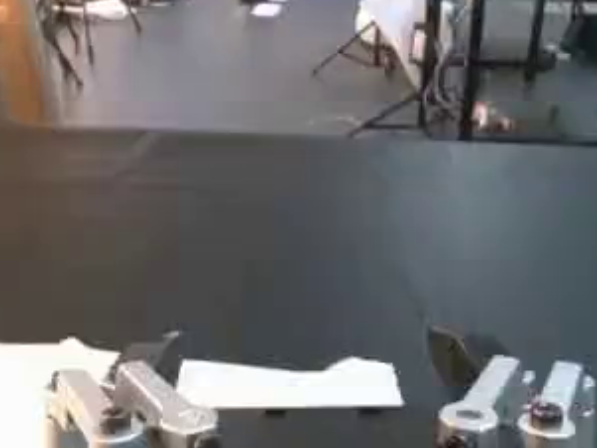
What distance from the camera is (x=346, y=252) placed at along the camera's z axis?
1.417 ft

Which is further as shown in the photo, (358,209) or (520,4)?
(520,4)

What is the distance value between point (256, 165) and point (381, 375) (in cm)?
25.6

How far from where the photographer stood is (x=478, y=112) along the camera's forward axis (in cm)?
274.5

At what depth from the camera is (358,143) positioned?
23.01 inches

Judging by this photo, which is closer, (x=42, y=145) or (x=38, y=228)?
(x=38, y=228)

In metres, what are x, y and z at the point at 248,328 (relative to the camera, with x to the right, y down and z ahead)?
(-0.028, 0.058, 0.368)

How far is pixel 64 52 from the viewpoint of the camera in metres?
3.715

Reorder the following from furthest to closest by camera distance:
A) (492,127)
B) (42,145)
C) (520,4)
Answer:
1. (520,4)
2. (492,127)
3. (42,145)

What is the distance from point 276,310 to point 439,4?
2.092 m

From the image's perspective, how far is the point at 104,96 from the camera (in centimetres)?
320.6

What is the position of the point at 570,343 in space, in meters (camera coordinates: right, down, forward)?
(0.147, 0.064, 0.356)

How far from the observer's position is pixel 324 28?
4317mm

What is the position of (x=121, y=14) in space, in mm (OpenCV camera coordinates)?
(-1346, -1594, 4799)

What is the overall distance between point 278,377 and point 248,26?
14.228ft

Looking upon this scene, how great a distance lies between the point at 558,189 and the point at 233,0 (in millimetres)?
5095

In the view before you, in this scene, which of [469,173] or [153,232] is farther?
[469,173]

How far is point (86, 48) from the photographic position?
389.4 centimetres

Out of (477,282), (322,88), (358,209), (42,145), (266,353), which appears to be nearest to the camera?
(266,353)

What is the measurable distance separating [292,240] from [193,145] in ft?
0.613

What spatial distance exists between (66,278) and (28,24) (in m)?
0.813

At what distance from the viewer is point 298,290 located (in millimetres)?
396

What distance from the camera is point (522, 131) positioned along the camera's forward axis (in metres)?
2.738
